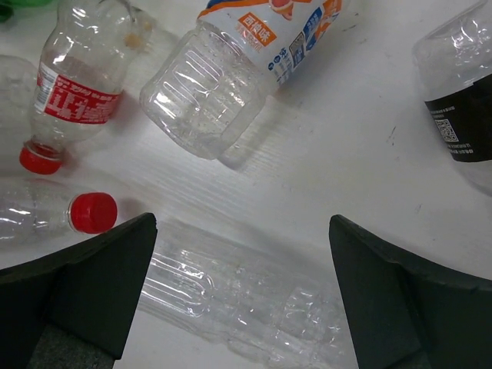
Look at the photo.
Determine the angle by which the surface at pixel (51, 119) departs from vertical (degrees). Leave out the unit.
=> 43
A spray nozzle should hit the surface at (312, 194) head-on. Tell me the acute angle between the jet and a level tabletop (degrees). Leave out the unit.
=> 90
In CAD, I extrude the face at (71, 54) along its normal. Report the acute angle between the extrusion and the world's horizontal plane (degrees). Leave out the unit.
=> 45
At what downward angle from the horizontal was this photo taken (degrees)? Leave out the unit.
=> 77
